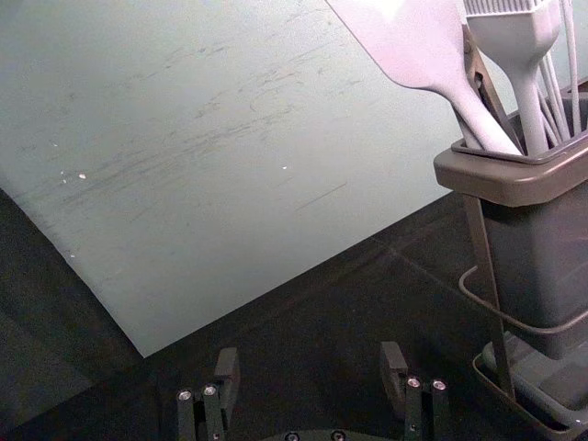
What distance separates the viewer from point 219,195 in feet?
2.199

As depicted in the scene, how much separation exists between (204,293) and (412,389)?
0.630 metres

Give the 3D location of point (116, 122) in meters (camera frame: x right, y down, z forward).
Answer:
(-0.290, -0.149, 0.581)

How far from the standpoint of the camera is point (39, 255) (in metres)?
0.551

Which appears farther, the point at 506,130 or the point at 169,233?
the point at 169,233

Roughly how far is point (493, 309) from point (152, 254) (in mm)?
561

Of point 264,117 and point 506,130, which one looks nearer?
point 506,130

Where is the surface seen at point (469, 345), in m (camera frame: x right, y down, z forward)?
(0.181, 0.136, 0.373)

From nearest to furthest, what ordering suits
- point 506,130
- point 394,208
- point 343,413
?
point 506,130 → point 343,413 → point 394,208

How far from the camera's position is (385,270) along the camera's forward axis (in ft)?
1.609

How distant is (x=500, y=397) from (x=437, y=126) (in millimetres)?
593

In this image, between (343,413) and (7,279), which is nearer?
(343,413)

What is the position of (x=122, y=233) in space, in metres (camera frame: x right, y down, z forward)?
(-0.303, 0.033, 0.633)

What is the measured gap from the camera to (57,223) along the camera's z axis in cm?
59.5

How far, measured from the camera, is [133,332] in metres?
0.689

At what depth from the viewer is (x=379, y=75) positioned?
70.7 centimetres

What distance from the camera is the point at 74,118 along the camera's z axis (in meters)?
0.561

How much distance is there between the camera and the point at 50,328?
1.833 feet

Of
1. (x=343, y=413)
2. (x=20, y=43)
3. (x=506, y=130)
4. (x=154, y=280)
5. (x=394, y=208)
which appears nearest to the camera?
(x=506, y=130)

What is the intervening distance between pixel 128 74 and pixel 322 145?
14.03 inches

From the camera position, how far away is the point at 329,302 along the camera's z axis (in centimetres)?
47.5

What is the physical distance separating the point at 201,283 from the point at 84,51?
17.18 inches

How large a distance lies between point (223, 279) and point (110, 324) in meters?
0.213
